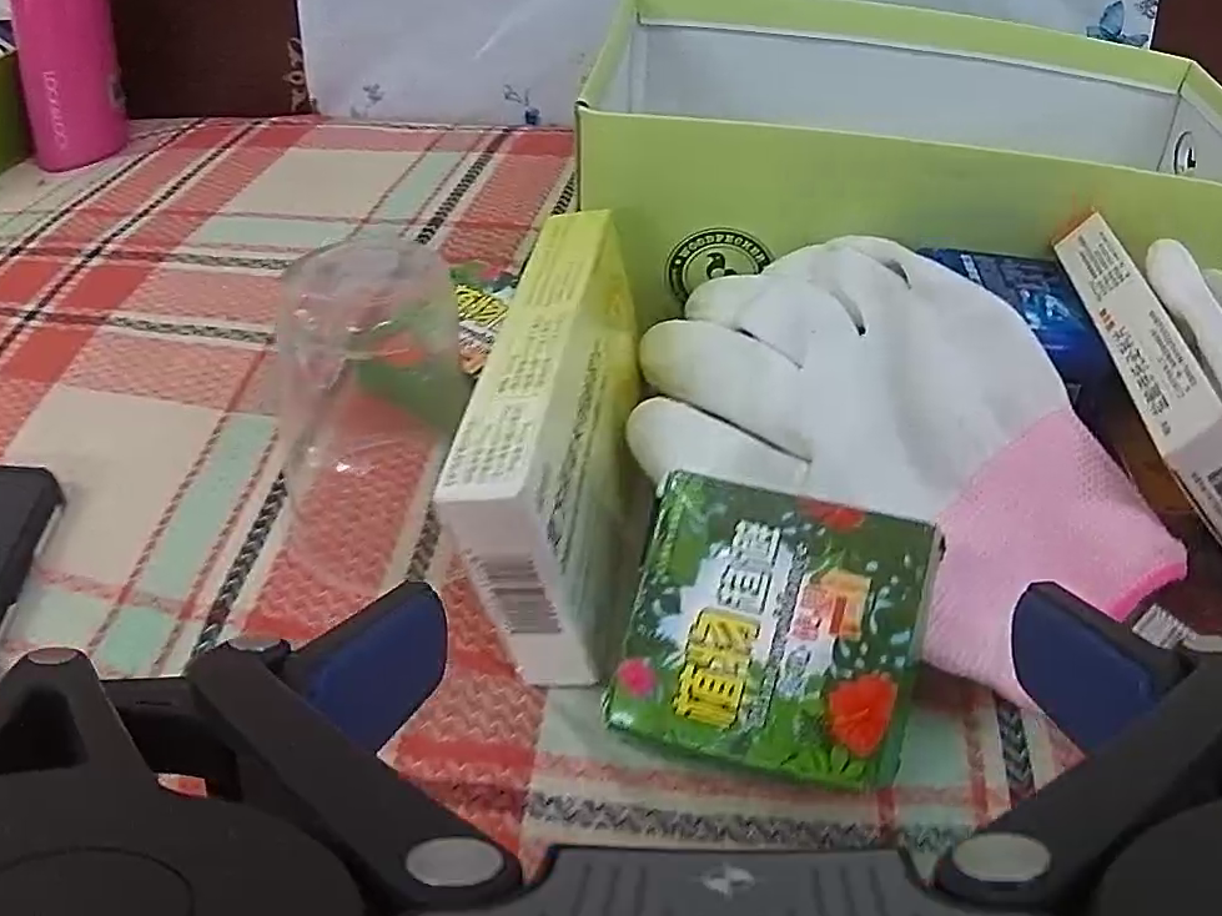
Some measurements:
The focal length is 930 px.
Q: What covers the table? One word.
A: Tablecloth
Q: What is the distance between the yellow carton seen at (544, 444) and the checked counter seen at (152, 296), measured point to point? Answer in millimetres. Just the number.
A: 239
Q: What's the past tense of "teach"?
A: The past tense of "teach" is "taught".
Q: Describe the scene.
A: A black gripper with blue pads reaches over a table with a plaid cloth. In front of it are several small cartons, a clear cup and a white and pink glove. An open lime-green box stands behind them, and a bright pink bottle is at the back left.
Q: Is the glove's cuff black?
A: No, it's pink.
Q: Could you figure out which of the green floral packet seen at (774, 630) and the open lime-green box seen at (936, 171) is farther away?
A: open lime-green box
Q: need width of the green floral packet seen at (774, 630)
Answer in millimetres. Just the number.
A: 63
